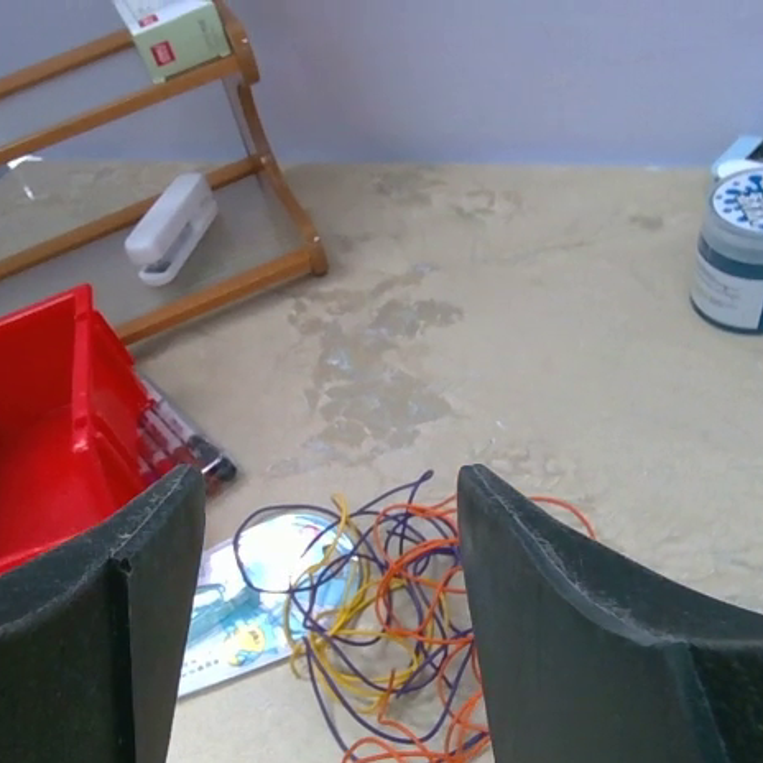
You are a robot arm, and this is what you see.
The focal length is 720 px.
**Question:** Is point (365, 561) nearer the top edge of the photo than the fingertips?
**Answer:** no

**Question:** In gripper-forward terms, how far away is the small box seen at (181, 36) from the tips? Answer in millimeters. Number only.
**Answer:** 379

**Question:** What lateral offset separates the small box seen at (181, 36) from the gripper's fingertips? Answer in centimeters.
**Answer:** left 9.6

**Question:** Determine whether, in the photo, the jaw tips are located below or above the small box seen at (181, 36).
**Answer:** below

